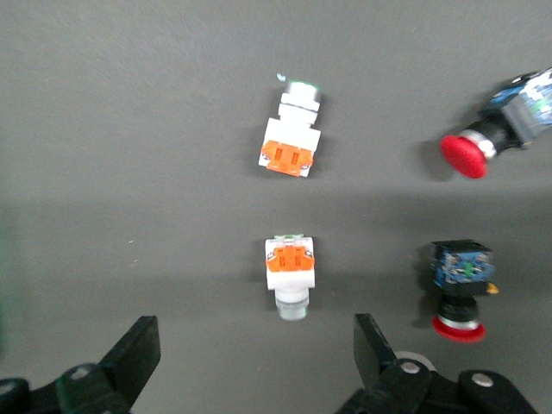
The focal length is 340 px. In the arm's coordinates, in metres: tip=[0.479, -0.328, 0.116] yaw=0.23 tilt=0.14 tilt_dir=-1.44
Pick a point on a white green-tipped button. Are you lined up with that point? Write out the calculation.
White green-tipped button: pixel (291, 276)
Where the gripper would land: (266, 265)
Gap right in the picture ≈ 0.019 m
Gap up in the picture ≈ -0.010 m
Picture right, in the arm's axes = (cos(yaw), sin(yaw)) = (cos(0.23), sin(0.23)) = (0.974, 0.228)
Picture up, in the arm's axes = (-sin(yaw), cos(yaw)) = (-0.228, 0.974)
Move = gap right × picture right + gap up × picture up = 0.019 × (0.974, 0.228) + (-0.010) × (-0.228, 0.974) = (0.021, -0.005) m
Target = tip + move = (0.479, -0.328) + (0.021, -0.005) = (0.500, -0.333) m
Distance to move = √(0.021² + (-0.005)²) = 0.022 m
Lined up (within 0.02 m)? 0.022 ≥ 0.02, so no
